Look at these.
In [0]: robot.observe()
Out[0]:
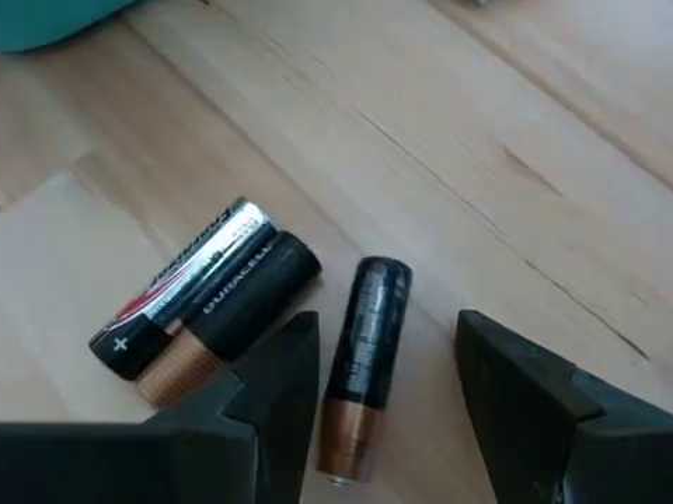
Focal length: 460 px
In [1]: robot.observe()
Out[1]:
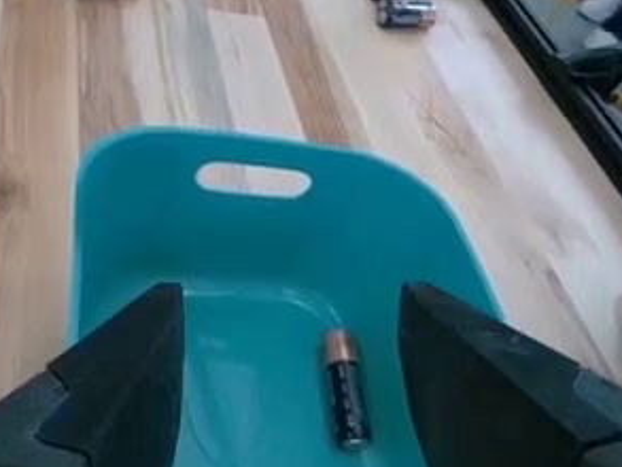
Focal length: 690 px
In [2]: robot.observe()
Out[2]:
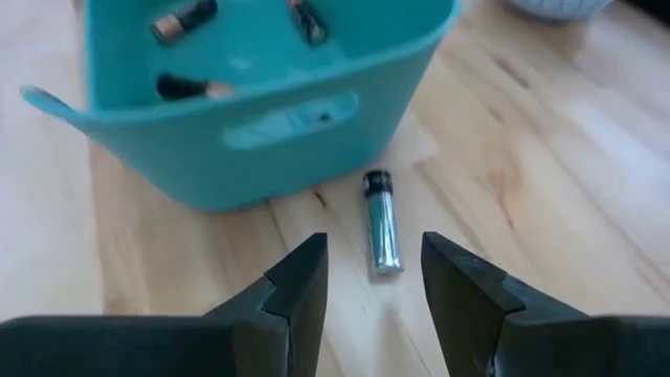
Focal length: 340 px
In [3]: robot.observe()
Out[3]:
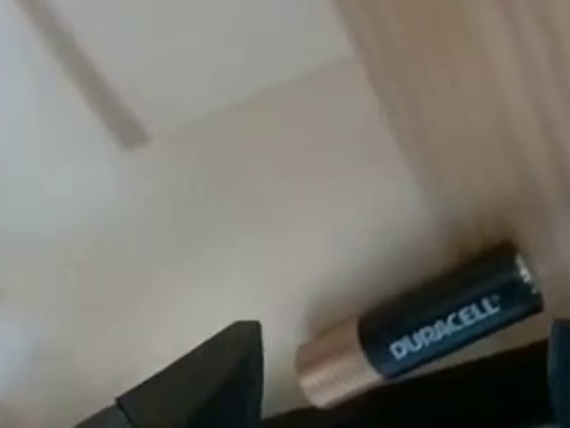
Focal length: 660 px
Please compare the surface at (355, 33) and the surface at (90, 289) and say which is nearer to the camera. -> the surface at (355, 33)
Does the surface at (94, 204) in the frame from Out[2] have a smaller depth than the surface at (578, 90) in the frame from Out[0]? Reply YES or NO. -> NO
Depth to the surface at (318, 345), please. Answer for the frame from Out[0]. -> 10.1 cm
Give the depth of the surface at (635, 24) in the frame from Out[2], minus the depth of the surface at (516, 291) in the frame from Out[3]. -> 13.6 cm
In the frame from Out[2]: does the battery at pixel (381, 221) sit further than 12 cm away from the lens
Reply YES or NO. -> YES
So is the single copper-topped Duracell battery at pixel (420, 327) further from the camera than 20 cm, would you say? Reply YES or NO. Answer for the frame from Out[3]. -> NO
